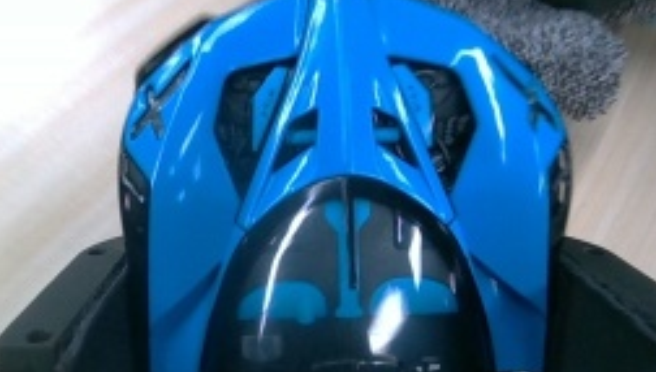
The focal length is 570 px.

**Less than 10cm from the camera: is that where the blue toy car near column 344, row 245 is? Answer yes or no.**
yes

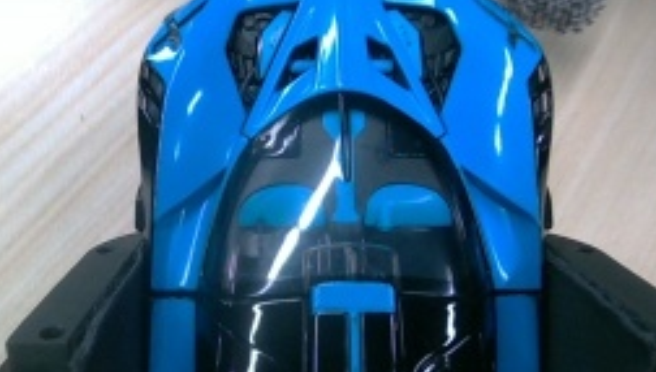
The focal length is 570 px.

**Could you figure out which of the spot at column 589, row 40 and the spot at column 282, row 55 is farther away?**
spot at column 589, row 40

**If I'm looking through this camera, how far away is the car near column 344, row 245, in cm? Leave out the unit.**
7.9

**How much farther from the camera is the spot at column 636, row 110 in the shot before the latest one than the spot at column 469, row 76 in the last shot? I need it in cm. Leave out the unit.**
12.0

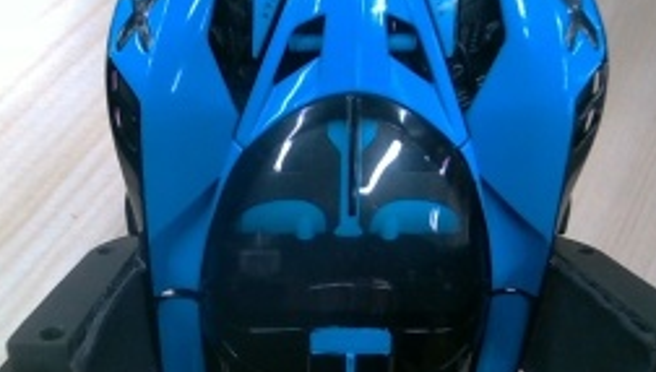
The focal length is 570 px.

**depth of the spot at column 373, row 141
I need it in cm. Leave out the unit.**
7.3

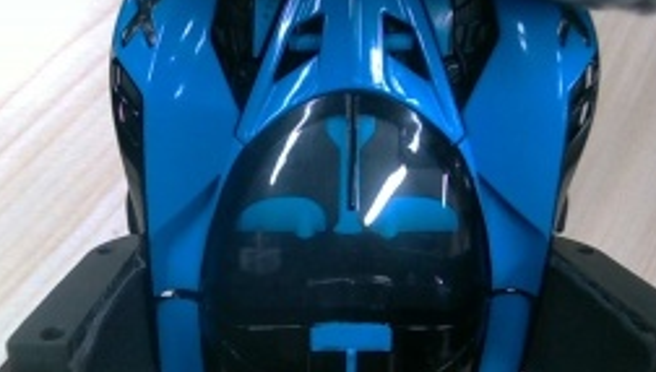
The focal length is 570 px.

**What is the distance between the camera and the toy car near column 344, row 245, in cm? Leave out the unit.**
7.5

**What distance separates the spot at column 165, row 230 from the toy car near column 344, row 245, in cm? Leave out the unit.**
2.6

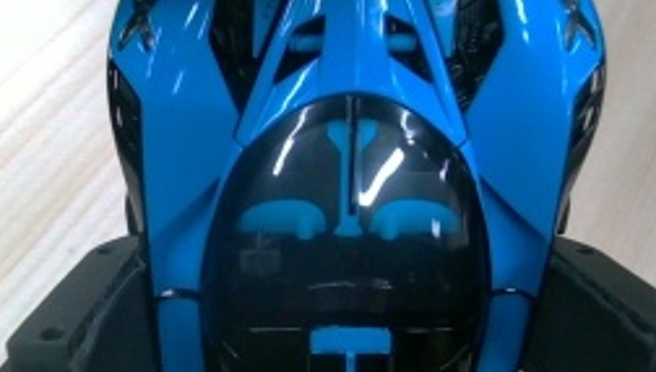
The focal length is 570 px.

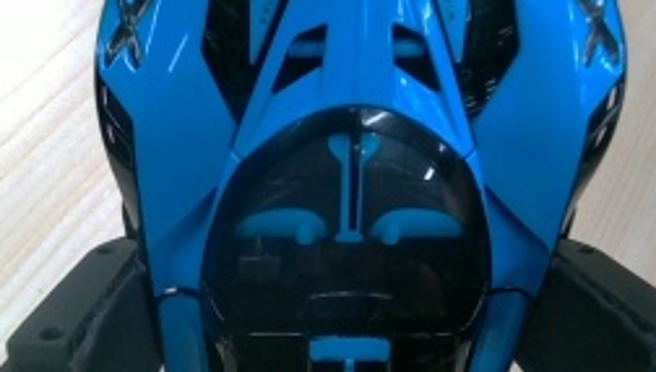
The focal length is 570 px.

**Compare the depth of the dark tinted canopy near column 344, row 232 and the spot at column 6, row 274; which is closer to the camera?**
dark tinted canopy near column 344, row 232

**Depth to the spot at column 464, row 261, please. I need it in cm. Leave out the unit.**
7.5

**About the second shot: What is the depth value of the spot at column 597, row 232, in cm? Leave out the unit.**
15.1

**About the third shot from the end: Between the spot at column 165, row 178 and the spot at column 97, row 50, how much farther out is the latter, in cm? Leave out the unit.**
13.1

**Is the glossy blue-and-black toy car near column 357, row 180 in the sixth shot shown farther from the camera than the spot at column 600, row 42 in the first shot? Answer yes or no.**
no

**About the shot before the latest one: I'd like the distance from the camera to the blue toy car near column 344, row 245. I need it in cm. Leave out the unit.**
7.4

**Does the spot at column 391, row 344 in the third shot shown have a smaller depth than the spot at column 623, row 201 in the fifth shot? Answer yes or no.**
yes

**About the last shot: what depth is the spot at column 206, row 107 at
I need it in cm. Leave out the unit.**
7.1

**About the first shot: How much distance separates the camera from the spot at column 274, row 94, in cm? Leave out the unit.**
8.2

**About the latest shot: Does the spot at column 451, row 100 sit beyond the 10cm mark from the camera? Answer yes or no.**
no

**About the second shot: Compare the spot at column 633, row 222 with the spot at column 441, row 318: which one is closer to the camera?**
spot at column 441, row 318

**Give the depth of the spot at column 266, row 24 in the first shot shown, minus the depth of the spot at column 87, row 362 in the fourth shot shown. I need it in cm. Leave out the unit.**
2.1

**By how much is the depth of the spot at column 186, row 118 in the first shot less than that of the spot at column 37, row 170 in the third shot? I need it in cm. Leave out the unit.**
9.8

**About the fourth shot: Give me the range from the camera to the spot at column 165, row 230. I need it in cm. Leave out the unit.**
7.9

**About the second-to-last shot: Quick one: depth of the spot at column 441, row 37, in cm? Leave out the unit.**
7.4

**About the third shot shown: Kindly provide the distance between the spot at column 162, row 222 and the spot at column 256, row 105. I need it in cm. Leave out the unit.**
2.1

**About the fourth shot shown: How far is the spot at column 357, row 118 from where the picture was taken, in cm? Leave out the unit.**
7.4

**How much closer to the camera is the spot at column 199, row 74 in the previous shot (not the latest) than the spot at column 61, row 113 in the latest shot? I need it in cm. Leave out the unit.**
13.8

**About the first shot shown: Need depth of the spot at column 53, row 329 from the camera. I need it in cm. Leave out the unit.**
6.4

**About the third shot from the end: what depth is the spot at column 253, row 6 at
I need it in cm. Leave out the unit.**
7.5

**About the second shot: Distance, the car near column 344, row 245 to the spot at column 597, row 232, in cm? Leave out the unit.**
9.8

